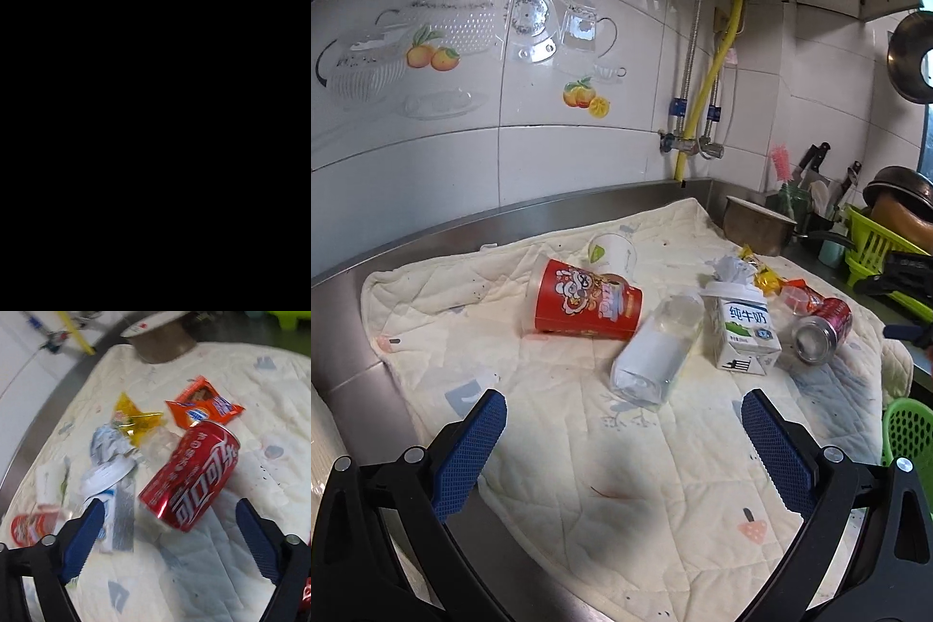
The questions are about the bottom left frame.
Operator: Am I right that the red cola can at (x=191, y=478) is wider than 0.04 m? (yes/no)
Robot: Yes
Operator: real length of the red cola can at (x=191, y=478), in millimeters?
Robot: About 104 mm, I think.
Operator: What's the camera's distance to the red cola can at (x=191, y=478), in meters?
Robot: I'd estimate 0.168 m.
